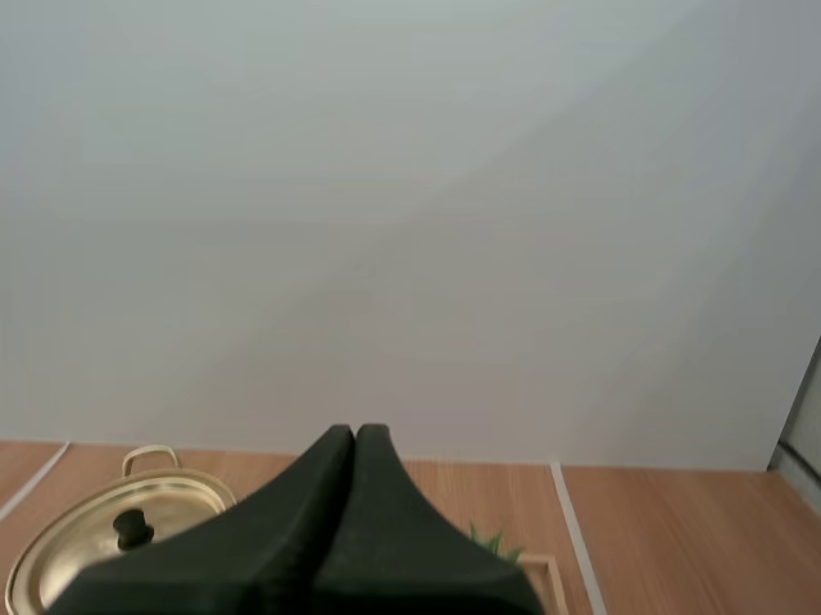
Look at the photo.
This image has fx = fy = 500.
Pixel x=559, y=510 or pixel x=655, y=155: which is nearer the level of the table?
pixel x=559, y=510
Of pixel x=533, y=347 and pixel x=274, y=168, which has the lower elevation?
pixel x=533, y=347
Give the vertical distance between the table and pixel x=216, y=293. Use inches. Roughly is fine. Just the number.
8
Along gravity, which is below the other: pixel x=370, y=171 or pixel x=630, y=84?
pixel x=370, y=171
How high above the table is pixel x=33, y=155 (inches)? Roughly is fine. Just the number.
14
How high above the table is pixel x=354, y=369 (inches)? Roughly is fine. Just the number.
5
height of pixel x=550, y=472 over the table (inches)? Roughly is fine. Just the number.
0
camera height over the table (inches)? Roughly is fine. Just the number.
17
